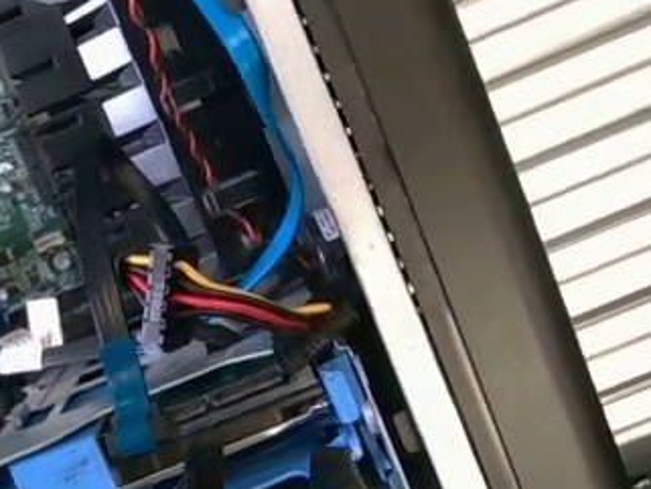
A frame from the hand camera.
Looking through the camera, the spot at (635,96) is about 39.4 centimetres away.
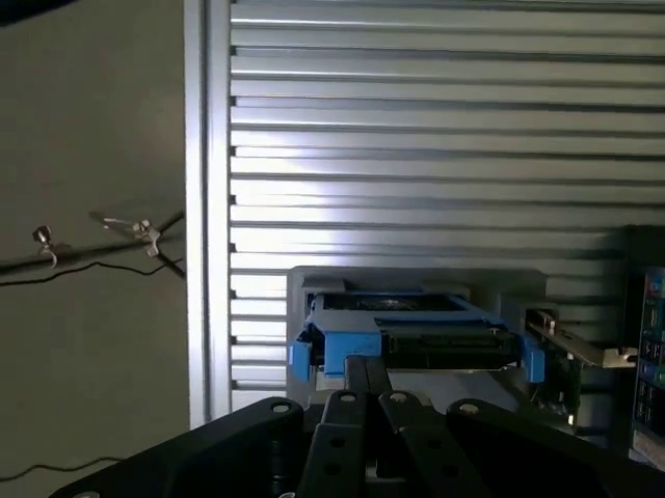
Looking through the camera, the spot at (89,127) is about 123.1 centimetres away.
